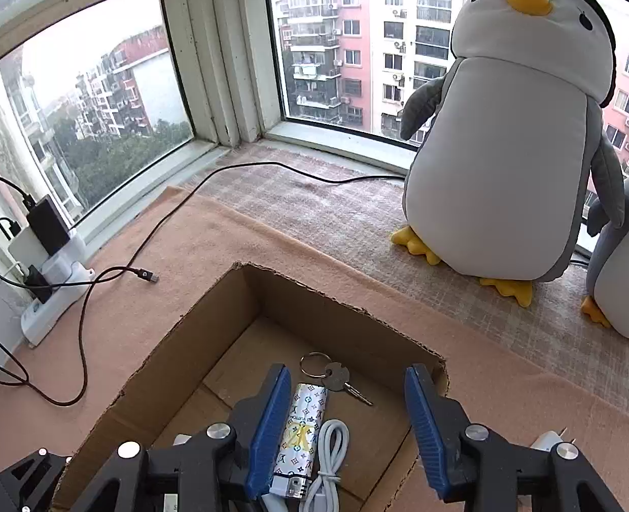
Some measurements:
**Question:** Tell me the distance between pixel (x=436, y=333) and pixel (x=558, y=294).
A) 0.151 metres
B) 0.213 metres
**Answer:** A) 0.151 metres

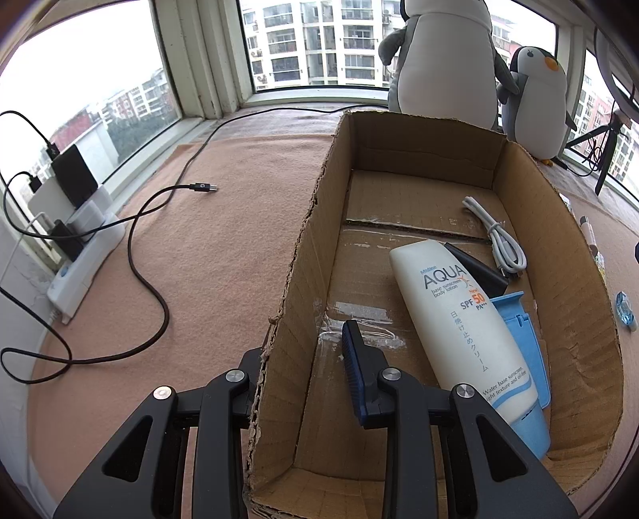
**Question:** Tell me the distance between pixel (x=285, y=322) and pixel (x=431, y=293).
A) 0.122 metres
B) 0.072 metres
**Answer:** B) 0.072 metres

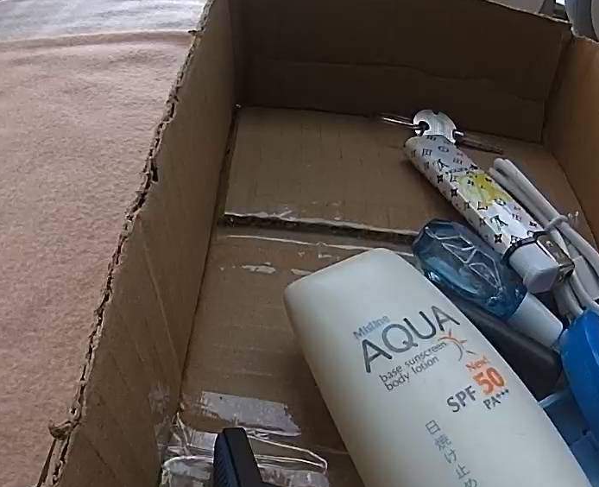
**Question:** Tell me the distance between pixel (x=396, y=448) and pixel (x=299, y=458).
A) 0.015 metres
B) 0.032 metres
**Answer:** B) 0.032 metres

